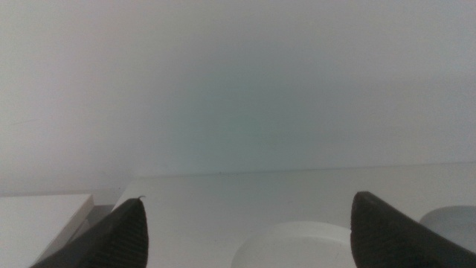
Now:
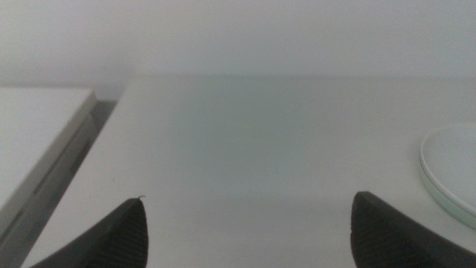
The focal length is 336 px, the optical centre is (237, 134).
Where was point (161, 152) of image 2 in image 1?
[158, 250]
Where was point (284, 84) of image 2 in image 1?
[276, 178]
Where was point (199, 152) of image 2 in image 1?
[196, 247]
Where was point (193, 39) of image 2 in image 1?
[188, 142]
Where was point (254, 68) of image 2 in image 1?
[247, 164]
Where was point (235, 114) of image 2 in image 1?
[230, 208]
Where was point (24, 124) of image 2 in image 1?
[23, 230]
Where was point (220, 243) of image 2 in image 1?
out of view
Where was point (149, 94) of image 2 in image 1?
[147, 195]
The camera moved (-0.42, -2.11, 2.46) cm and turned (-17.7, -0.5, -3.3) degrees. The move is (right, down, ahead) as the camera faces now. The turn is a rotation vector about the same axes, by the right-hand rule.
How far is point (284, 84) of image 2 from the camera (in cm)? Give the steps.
Match in image 1: (276, 178)
Lens distortion: small
With the camera's turn undone = (276, 178) rotated by (17.7, 0.5, 3.3) degrees = (280, 76)
Disparity in y = 76 - 84 = -8 px, too small to triangulate
Depth by eye: about 61.5 cm
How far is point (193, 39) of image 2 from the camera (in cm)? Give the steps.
Match in image 1: (188, 142)
Lens distortion: small
With the camera's turn undone = (188, 142) rotated by (17.7, 0.5, 3.3) degrees = (192, 33)
Disparity in y = 33 - 39 = -6 px, too small to triangulate
Depth by eye: about 60.9 cm
